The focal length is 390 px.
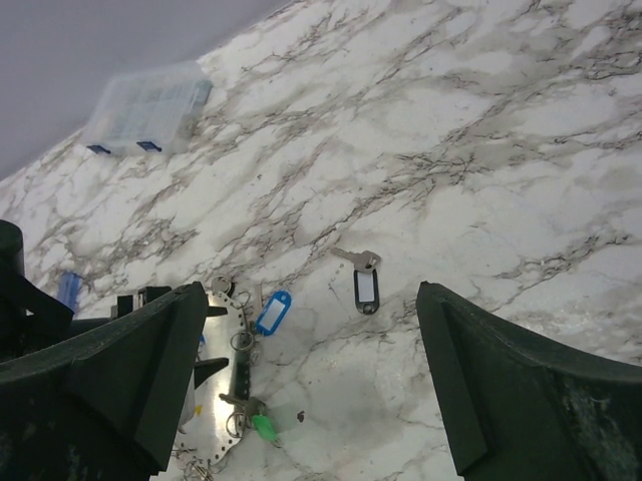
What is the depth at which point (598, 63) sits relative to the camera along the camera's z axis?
0.356 metres

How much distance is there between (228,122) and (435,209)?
327 mm

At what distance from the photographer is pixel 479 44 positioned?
0.417 m

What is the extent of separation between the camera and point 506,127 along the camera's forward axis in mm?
370

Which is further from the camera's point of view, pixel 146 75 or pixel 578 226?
pixel 146 75

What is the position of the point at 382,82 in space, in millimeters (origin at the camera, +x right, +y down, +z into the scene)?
(68, -186, 454)

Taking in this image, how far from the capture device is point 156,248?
51.5cm

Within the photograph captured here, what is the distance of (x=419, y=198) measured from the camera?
1.252ft

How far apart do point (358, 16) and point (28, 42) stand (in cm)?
49.0

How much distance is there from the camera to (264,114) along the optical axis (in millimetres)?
521

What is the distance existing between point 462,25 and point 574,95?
0.155 m

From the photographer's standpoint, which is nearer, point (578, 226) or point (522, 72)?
point (578, 226)

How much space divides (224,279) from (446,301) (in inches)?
14.17

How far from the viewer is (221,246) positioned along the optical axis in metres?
0.468

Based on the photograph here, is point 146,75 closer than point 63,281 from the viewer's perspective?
No

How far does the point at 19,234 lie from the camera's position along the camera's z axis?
0.758 ft

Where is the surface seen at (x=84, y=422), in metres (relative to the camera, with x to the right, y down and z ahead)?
(-0.047, 0.036, 0.077)

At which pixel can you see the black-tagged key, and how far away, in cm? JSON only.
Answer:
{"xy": [366, 288], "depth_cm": 36.6}
